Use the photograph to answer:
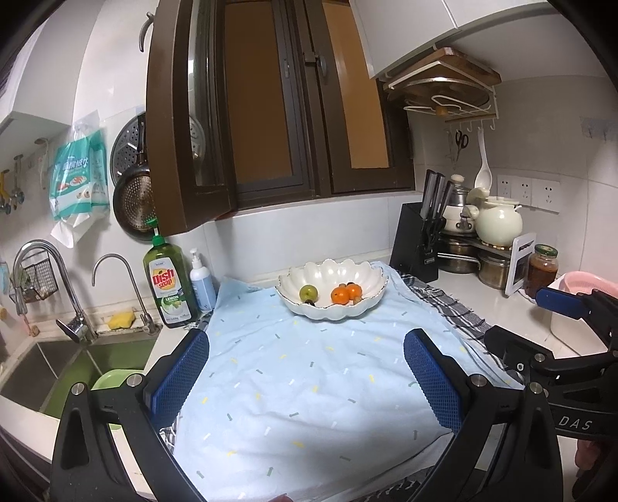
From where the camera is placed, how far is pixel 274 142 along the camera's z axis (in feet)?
2.444

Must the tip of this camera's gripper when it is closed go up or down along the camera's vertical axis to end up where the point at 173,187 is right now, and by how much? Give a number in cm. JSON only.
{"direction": "up", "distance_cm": 15.7}

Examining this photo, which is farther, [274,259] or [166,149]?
[274,259]

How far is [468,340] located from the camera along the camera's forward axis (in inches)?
14.97

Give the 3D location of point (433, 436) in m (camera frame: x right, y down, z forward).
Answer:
(0.169, 0.231, 0.218)

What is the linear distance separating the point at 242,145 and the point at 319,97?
1.010 ft

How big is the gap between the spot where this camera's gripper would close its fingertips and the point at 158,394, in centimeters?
8.6

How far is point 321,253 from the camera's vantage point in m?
0.746

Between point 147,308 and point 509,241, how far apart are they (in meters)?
1.077

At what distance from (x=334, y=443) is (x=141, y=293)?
0.690 m

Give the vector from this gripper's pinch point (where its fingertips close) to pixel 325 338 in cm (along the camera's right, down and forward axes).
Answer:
(4.1, 12.3, 34.5)

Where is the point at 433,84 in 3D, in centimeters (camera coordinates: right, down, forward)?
(30.9, -43.4, 39.4)

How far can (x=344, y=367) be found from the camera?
38.8 centimetres

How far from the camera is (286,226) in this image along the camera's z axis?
2.261ft

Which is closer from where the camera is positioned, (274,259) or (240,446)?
(240,446)

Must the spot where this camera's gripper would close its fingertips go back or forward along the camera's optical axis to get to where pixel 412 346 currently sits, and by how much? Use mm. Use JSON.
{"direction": "back", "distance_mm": 29}

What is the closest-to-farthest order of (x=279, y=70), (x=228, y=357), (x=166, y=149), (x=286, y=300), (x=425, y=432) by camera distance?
(x=425, y=432), (x=166, y=149), (x=228, y=357), (x=286, y=300), (x=279, y=70)

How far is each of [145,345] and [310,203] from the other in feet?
2.080

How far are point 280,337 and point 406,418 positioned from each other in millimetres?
315

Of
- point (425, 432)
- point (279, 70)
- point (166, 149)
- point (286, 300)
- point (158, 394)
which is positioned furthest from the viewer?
point (279, 70)

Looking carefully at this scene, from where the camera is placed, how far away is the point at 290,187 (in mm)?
801

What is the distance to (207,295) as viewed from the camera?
0.610 metres

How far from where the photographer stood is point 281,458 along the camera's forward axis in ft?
0.746

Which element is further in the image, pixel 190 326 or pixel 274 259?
pixel 274 259

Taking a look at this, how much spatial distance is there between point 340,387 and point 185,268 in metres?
0.485

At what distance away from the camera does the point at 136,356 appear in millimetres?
486

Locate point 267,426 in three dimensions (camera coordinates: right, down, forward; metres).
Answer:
(-0.056, 0.236, 0.279)
